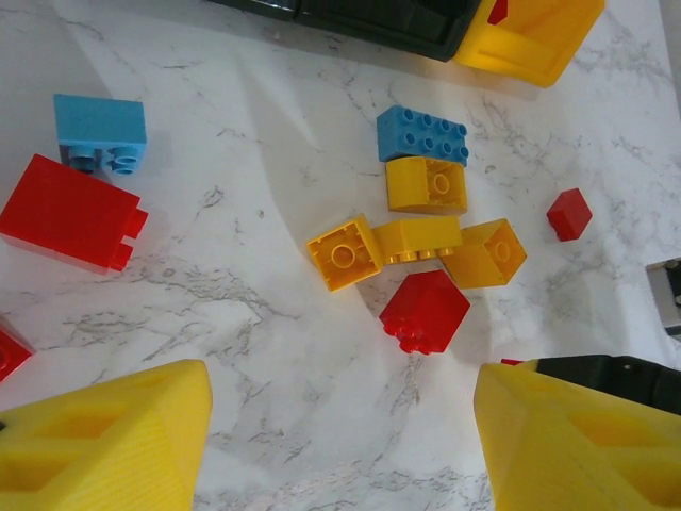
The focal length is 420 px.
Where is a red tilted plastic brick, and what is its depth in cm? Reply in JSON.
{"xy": [425, 309], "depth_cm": 23.8}
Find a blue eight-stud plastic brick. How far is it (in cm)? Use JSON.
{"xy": [420, 133], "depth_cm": 27.3}
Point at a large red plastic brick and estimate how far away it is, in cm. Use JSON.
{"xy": [68, 212], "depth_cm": 15.4}
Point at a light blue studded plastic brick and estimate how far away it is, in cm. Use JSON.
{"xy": [101, 131], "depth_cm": 16.4}
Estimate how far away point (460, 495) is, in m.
0.272
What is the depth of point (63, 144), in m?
0.159
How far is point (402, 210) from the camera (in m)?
0.272
